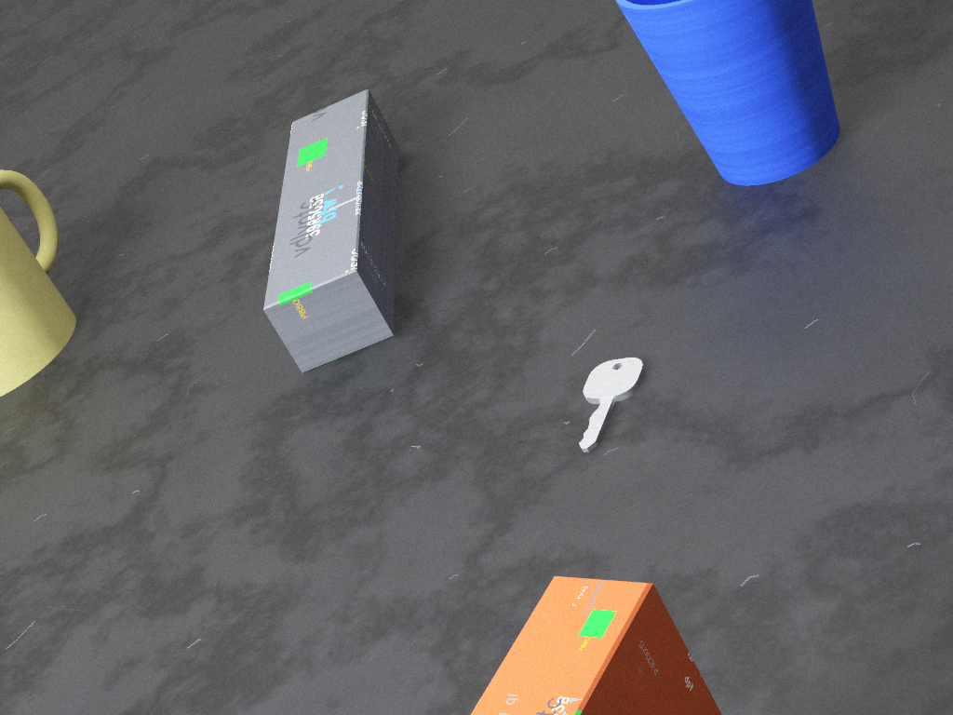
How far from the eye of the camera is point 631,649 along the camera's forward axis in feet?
1.290

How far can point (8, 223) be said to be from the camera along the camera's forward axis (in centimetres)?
85.8

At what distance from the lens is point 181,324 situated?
83.2cm

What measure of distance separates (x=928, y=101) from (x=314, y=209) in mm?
273

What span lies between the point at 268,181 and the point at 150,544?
0.985 feet

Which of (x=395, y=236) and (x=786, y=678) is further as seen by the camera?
(x=395, y=236)

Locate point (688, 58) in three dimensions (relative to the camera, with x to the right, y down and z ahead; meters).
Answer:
(0.082, -0.116, 0.662)

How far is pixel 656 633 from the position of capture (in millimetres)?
402

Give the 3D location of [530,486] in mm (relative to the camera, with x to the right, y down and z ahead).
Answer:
(19, 45, 602)

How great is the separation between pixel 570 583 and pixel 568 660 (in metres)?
0.026

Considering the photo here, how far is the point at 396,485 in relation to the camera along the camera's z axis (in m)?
0.639

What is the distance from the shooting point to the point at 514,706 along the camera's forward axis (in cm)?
38.7

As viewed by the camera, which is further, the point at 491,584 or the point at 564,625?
the point at 491,584

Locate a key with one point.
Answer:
[608,392]

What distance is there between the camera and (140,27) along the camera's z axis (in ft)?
4.176

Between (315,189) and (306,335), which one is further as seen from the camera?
(315,189)

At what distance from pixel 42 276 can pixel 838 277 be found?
0.431 m

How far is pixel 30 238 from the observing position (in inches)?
40.06
